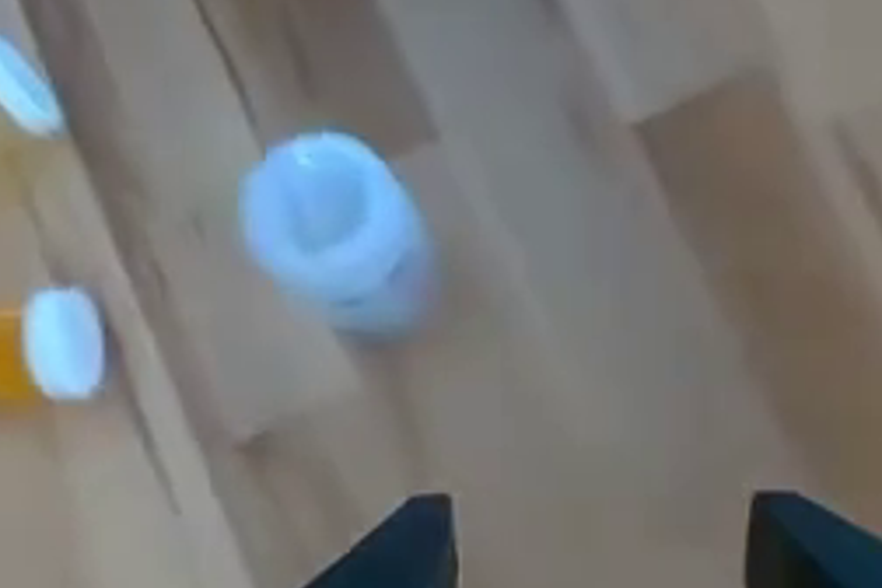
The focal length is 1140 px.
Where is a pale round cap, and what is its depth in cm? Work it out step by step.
Pixel: (64, 337)
Edge pixels: (59, 287), (71, 399)
Span in pixels = sqrt((71 - 59)**2 + (399 - 287)**2) = 113 px
True span ~ 2.6 cm
Depth = focal length * true span / span in pixels = 1140 * 2.6 / 113 = 26.2 cm
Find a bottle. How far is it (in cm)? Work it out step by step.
Pixel: (337, 243)
Edge pixels: (287, 293), (398, 182)
Span in pixels = sqrt((398 - 287)**2 + (293 - 182)**2) = 157 px
True span ~ 3.2 cm
Depth = focal length * true span / span in pixels = 1140 * 3.2 / 157 = 23.2 cm
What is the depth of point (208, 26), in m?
0.297
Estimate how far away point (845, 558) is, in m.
0.090
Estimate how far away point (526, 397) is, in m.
0.277
